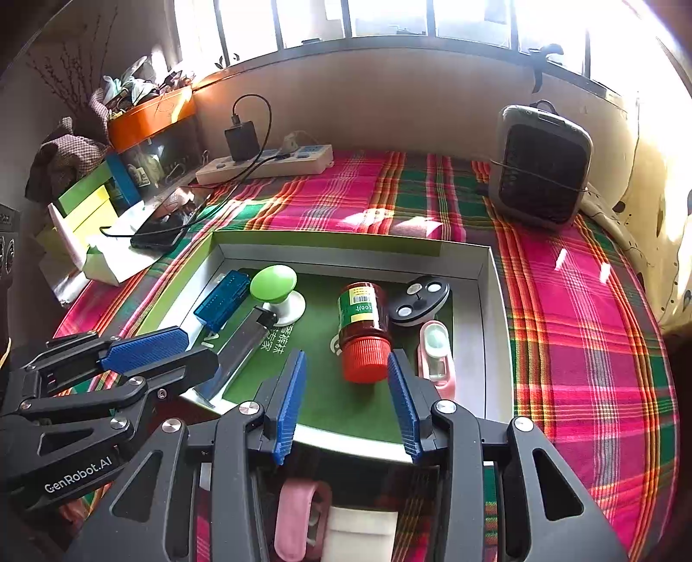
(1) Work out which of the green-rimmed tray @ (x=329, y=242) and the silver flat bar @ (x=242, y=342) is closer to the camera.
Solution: I'd say the silver flat bar.
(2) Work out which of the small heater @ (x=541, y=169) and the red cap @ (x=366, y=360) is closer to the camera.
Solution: I'd say the red cap.
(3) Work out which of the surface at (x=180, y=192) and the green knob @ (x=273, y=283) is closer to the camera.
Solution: I'd say the green knob @ (x=273, y=283).
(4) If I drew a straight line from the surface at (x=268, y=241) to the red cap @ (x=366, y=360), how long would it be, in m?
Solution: It's about 0.14m.
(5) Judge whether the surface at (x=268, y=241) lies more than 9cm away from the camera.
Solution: yes
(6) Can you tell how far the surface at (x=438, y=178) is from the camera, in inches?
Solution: About 13in.
